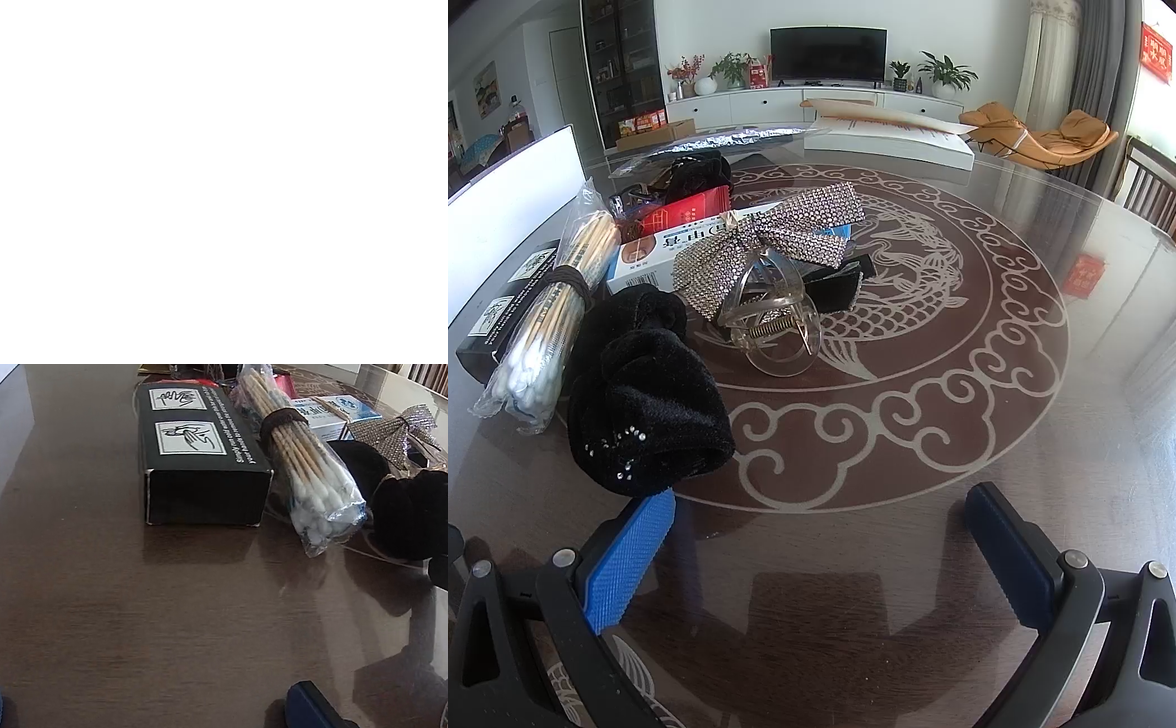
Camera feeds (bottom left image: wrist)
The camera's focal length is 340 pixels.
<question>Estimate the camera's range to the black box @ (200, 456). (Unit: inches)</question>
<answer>5.6 in.</answer>
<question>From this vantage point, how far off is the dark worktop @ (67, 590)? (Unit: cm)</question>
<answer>12.4 cm.</answer>
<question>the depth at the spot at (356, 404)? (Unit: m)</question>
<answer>0.270 m.</answer>
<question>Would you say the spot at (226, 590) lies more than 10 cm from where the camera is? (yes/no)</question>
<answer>Yes.</answer>
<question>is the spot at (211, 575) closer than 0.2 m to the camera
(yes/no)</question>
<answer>Yes.</answer>
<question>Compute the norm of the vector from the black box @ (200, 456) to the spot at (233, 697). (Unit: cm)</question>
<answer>9.6 cm.</answer>
